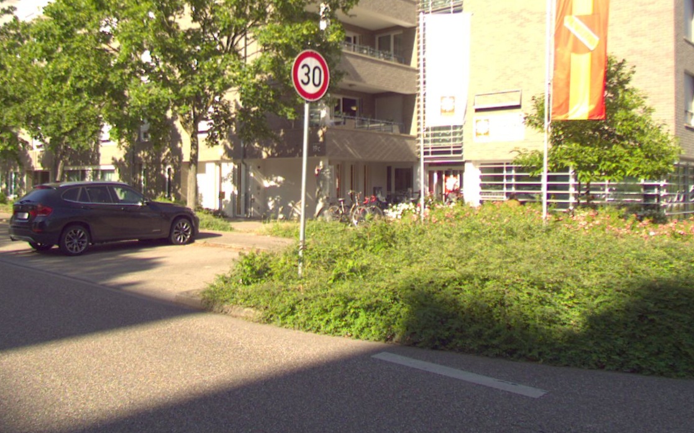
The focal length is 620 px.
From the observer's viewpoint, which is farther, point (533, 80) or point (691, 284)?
point (533, 80)

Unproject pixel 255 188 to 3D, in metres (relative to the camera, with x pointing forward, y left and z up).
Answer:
(25.36, 3.81, 1.09)

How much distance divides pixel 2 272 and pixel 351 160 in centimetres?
1581

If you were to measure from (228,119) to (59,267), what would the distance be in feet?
35.7

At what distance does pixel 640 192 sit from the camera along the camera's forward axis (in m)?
22.4

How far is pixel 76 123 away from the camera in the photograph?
22.9 m

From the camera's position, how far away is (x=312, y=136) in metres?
22.8

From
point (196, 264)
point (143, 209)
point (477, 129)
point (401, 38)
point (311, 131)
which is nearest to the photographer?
point (196, 264)

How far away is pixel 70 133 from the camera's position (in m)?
25.3

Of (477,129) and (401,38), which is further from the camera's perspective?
(401,38)

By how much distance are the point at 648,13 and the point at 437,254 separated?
18.0 m

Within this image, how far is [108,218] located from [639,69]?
17.8m

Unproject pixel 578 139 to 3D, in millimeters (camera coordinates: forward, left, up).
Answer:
(15946, -5523, 1844)

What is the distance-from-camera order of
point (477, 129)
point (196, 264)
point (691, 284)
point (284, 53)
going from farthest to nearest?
point (477, 129)
point (284, 53)
point (196, 264)
point (691, 284)

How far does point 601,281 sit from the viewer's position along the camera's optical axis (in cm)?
663

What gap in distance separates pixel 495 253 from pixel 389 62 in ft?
71.8

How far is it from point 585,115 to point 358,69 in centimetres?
1052

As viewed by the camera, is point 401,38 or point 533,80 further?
point 401,38

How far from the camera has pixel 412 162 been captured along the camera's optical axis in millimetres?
26860

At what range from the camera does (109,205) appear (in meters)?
12.9

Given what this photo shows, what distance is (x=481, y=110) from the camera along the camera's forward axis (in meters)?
25.2

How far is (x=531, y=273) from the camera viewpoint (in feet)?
21.3

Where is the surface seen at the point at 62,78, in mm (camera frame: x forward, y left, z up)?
(17674, 8657, 4066)
